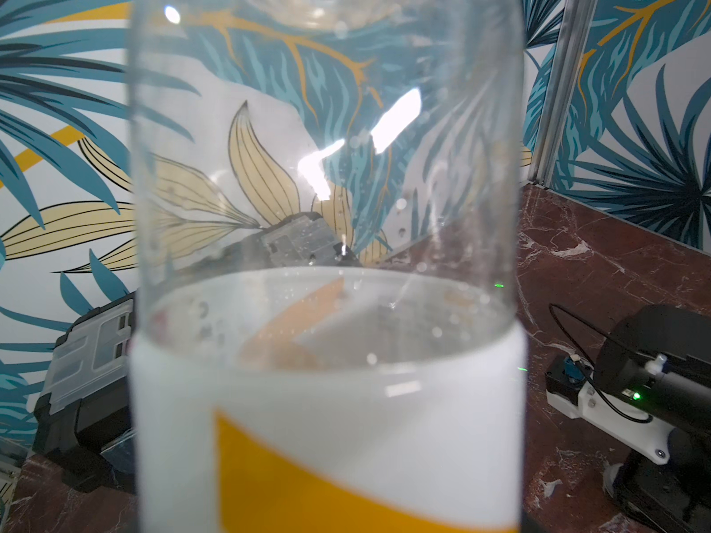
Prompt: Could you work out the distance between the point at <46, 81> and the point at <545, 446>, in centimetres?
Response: ~68.3 centimetres

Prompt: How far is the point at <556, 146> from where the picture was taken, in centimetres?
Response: ~72.9 centimetres

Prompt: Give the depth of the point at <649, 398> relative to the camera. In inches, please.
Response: ~8.2 inches

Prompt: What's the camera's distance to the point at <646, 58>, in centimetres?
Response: ~55.0 centimetres

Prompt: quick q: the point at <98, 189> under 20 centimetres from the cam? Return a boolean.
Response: false

